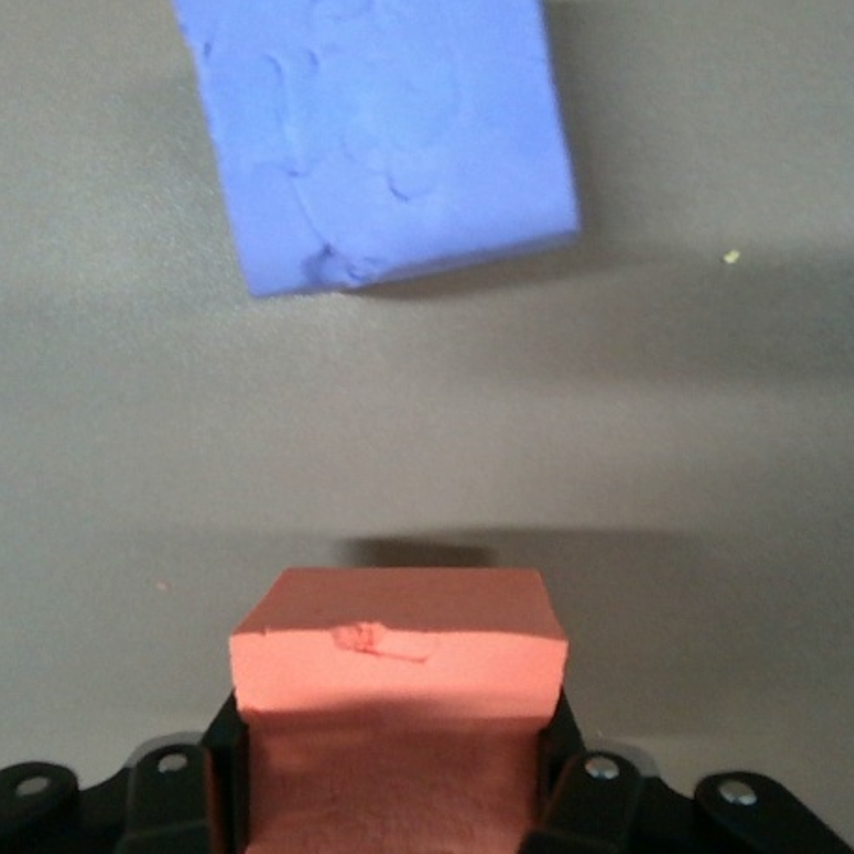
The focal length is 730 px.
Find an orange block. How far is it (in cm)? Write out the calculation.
Location: (398, 689)
Endpoints: (252, 732), (537, 732)
Apparent span = 537 - 252 = 285 px
Physical span ~ 5.2 cm
Distance = focal length * physical span / apparent span = 730 * 5.2 / 285 = 13.3 cm
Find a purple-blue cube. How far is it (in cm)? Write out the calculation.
Location: (387, 130)
Endpoints: (216, 149), (552, 88)
Apparent span = sqrt((552 - 216)**2 + (149 - 88)**2) = 341 px
Physical span ~ 6.0 cm
Distance = focal length * physical span / apparent span = 730 * 6.0 / 341 = 12.8 cm
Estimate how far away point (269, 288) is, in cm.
13.5
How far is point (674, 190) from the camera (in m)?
0.177
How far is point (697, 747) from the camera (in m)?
0.211
